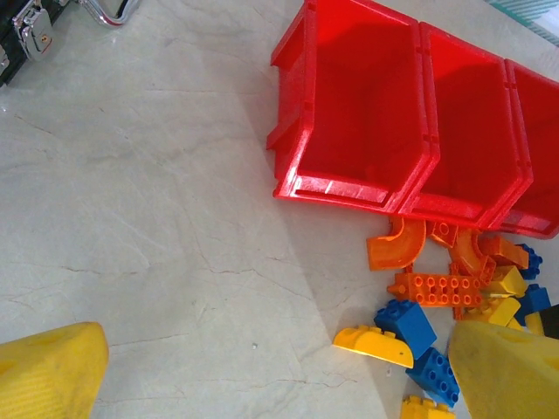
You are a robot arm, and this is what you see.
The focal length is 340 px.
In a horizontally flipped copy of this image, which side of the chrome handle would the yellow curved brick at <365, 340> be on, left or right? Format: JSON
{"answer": "left"}

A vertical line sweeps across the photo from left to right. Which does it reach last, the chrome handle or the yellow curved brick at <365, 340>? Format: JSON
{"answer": "the yellow curved brick"}

